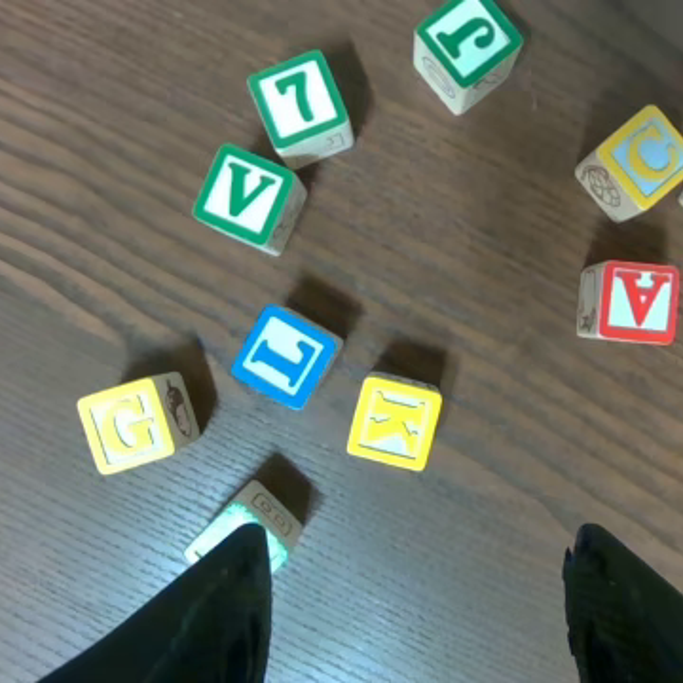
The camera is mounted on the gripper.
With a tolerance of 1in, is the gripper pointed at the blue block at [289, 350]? no
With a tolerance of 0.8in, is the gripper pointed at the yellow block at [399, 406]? no
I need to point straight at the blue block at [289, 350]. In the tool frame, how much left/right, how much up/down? left 5cm / down 3cm
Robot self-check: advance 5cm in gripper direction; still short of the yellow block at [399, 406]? yes
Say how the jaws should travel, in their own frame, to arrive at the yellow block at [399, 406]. left 1cm / down 5cm / forward 12cm
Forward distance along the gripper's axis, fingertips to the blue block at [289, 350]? 13cm
